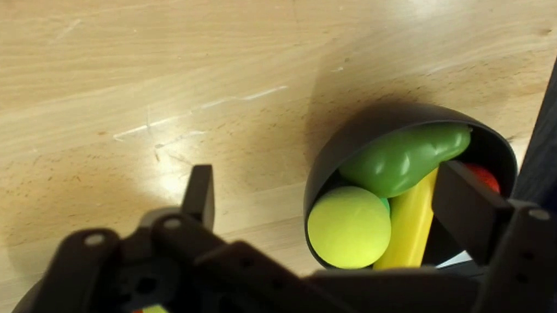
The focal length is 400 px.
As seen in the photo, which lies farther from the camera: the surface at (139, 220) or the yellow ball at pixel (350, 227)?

the surface at (139, 220)

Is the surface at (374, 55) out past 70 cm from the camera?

no

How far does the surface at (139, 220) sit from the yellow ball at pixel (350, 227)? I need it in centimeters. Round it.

19 cm

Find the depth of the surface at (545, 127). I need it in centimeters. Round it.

154 cm

